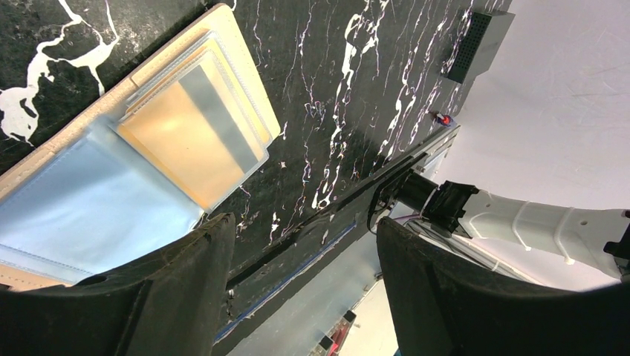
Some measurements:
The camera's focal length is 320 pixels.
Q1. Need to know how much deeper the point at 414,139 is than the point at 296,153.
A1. 269 mm.

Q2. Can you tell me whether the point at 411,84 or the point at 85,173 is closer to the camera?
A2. The point at 85,173.

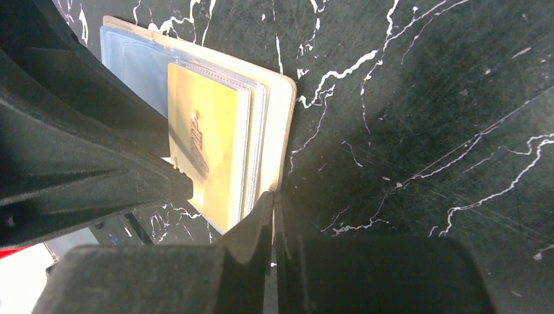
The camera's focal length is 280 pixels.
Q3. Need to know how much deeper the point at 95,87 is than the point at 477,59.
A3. 62 mm.

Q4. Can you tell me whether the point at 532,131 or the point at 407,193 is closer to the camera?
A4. The point at 532,131.

